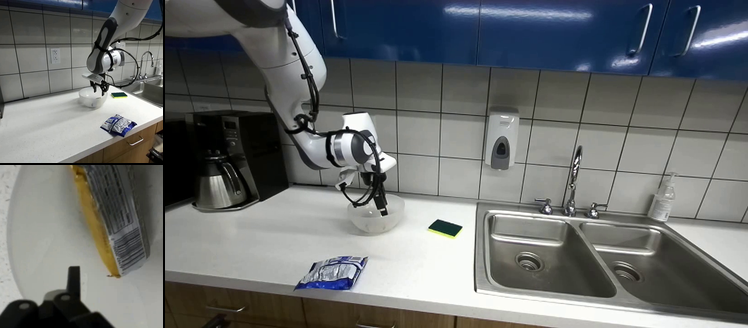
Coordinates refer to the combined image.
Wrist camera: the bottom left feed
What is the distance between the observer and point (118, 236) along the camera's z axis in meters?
0.20

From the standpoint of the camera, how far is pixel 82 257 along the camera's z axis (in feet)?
0.82

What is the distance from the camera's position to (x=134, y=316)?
296mm

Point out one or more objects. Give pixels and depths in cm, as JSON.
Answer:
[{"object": "orange packet", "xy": [112, 205], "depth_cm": 18.8}]

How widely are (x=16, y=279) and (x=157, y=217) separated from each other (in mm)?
144

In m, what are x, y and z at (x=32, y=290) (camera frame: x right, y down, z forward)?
(-0.050, 0.045, 0.263)

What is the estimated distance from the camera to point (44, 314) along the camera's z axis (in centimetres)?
11.9

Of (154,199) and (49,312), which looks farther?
(154,199)

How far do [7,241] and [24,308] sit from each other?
12.9 centimetres

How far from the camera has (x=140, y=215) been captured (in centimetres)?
20.2

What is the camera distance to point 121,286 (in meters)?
0.27

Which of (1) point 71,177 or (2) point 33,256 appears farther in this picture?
(2) point 33,256

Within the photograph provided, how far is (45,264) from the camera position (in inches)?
9.81

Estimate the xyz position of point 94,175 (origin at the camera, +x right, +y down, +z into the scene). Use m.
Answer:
(0.009, -0.047, 0.174)

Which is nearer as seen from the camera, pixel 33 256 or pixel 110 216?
pixel 110 216

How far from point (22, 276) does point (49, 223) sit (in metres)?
0.06

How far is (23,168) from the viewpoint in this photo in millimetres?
202

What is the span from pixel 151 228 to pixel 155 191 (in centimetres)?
3.6
